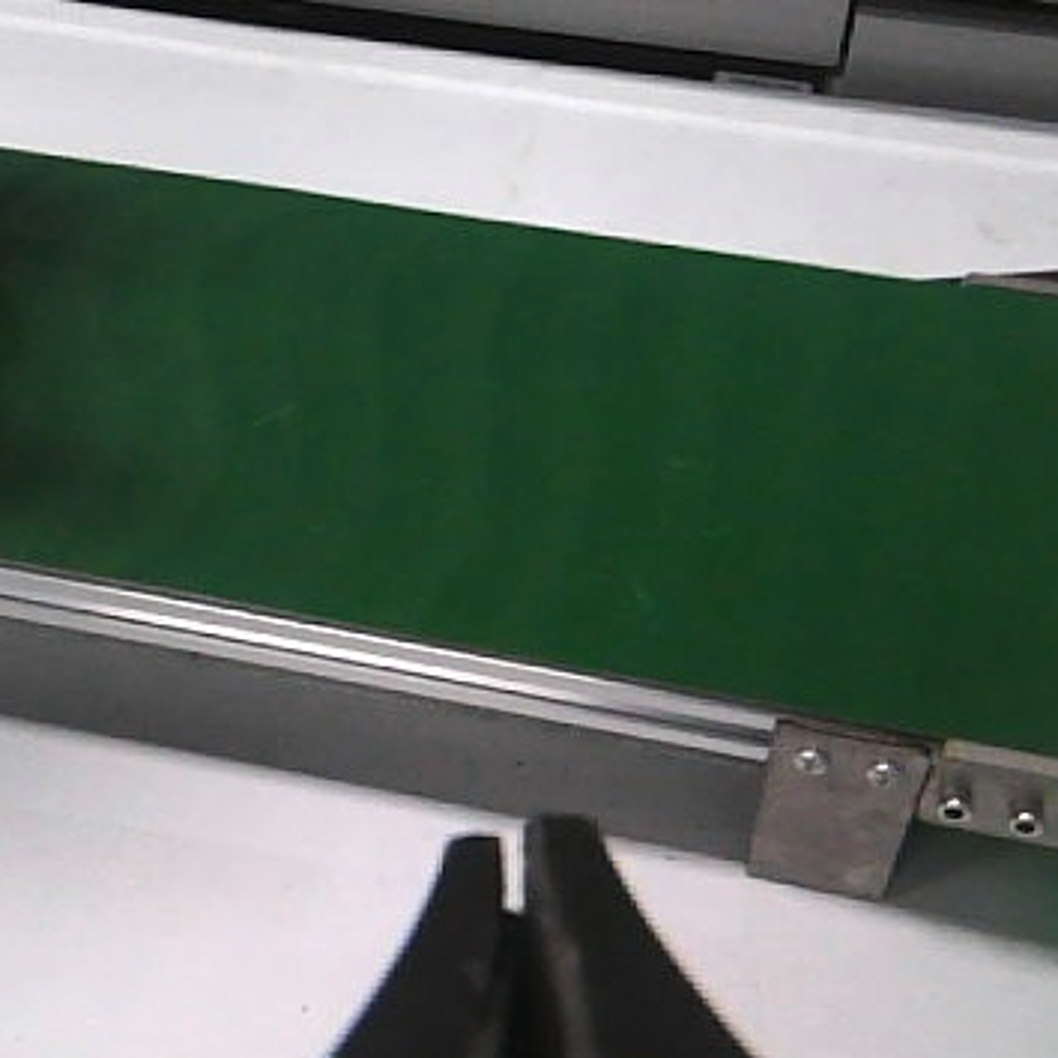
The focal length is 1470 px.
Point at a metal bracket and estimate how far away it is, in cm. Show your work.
Pixel: (838, 784)
Edge pixels: (764, 793), (907, 824)
Span in the image = sqrt((907 - 764)^2 + (824 - 793)^2) = 146 px
Actual span ≈ 3.2 cm
Distance = focal length * actual span / span in the image = 1470 * 3.2 / 146 = 32.2 cm
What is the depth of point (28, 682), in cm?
38.8
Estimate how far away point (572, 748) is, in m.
0.343
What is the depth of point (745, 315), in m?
0.393
